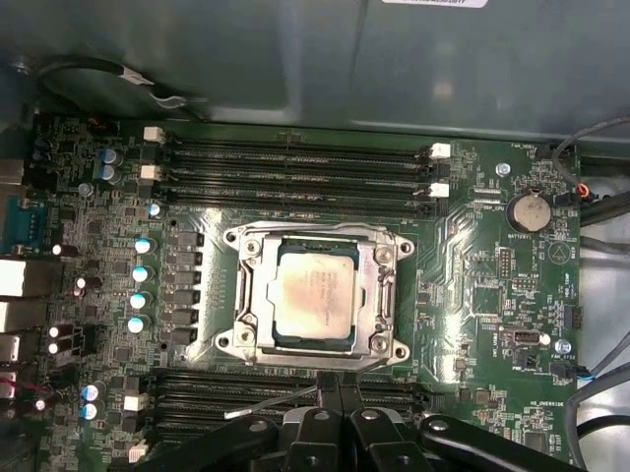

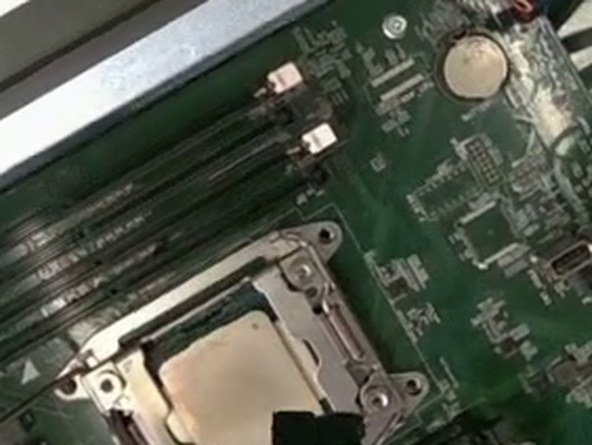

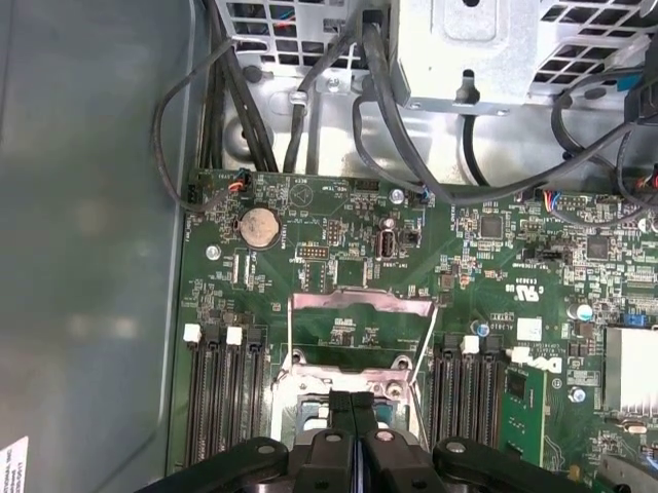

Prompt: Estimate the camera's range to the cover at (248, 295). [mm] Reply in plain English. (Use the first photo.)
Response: As far as I can tell, the cover at (248, 295) is 204 mm from the camera.

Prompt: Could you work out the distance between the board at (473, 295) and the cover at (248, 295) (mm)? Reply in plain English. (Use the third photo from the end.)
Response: From the board at (473, 295) to the cover at (248, 295) it is 120 mm.

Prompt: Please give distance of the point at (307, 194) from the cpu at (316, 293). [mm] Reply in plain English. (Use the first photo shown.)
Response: From the point at (307, 194) to the cpu at (316, 293) it is 54 mm.

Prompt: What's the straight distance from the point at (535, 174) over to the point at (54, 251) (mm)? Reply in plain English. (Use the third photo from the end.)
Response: The real-world distance between the point at (535, 174) and the point at (54, 251) is approximately 259 mm.

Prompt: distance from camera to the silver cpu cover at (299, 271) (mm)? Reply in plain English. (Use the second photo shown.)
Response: The depth of the silver cpu cover at (299, 271) is 262 mm.

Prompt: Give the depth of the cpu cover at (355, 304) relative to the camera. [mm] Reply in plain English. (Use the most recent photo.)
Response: Relative to the camera, the cpu cover at (355, 304) sits at a depth of 213 mm.

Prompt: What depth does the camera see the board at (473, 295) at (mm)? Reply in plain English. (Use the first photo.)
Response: The board at (473, 295) sits 210 mm from the camera.

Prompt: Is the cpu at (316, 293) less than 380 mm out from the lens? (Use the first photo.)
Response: yes

